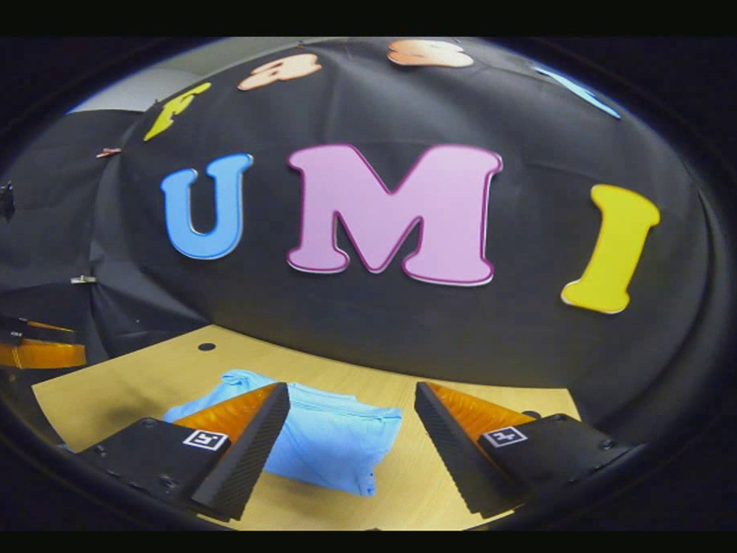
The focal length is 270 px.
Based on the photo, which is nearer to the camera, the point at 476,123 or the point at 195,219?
the point at 476,123

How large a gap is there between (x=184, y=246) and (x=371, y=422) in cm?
65.1

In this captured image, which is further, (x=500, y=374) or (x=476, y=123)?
(x=500, y=374)

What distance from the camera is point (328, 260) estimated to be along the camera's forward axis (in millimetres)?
497

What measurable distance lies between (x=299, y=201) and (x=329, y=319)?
0.963 ft

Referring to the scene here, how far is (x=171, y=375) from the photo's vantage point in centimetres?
45.4

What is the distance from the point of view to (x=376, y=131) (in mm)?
388

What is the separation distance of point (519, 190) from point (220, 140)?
0.65m

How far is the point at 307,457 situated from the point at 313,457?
1.1 centimetres

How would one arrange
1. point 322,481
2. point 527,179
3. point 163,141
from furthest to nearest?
point 163,141 → point 527,179 → point 322,481

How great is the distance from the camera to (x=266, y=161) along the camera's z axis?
462 millimetres

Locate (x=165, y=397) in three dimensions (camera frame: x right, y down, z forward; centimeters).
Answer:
(-43.8, 29.9, 37.4)

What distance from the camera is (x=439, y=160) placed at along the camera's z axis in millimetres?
378

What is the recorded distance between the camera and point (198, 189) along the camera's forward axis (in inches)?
20.34

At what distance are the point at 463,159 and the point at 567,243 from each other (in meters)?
0.25

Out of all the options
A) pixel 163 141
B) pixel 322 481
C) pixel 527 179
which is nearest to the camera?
pixel 322 481

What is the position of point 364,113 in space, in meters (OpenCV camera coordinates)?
(0.000, -0.335, 0.381)

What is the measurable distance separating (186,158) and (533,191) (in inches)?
30.97

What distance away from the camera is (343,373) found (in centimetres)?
61.3

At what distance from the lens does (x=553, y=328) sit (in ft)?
1.34

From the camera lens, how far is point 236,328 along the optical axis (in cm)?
68.2

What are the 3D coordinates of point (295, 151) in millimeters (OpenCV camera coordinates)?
(-137, -280, 437)
